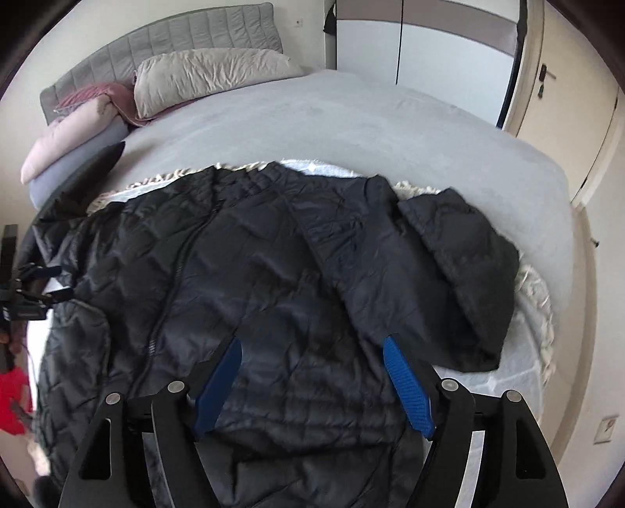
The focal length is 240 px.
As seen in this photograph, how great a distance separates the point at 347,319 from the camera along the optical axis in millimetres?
236

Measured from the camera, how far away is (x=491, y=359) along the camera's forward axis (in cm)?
18.1

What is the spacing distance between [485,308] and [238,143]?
600 mm

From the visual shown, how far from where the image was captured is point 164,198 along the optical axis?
14.80 inches

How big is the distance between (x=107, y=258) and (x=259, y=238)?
274 mm

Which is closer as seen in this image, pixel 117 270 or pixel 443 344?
pixel 443 344

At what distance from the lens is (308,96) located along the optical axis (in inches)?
28.33

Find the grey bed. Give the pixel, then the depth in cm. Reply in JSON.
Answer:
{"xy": [351, 117], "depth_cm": 58.6}

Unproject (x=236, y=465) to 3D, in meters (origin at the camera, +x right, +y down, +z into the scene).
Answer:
(-0.064, 0.160, 0.147)

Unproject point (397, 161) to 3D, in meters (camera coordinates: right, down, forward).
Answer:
(0.179, -0.238, 0.448)

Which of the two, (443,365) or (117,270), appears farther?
(117,270)

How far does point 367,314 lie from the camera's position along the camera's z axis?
0.739 ft

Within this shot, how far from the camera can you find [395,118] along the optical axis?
23.09 inches

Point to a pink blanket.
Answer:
(78, 125)

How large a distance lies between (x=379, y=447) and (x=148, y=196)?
54.4cm

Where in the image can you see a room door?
[566, 97]

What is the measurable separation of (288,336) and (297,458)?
11.6 cm

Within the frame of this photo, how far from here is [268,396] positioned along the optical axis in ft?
0.640

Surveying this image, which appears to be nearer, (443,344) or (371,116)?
(443,344)

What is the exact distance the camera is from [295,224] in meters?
0.317
